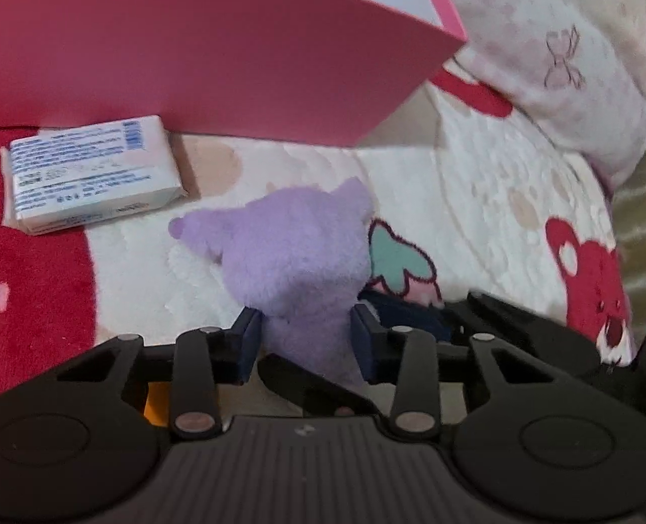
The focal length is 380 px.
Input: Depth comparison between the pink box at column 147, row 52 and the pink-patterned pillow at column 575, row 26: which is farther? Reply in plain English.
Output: That's the pink-patterned pillow.
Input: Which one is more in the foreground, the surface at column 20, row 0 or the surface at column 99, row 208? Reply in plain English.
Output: It looks like the surface at column 20, row 0 is nearer.
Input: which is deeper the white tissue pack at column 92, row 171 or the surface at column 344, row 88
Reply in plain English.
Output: I think the surface at column 344, row 88.
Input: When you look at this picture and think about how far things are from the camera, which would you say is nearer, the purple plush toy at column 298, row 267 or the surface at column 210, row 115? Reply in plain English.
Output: Closer: the purple plush toy at column 298, row 267
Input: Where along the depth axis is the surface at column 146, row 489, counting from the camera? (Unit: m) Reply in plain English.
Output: It's roughly 0.046 m from the lens.
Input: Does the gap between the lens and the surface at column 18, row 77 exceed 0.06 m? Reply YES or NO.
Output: YES
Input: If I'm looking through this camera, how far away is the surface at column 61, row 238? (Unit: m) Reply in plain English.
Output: Roughly 0.143 m.
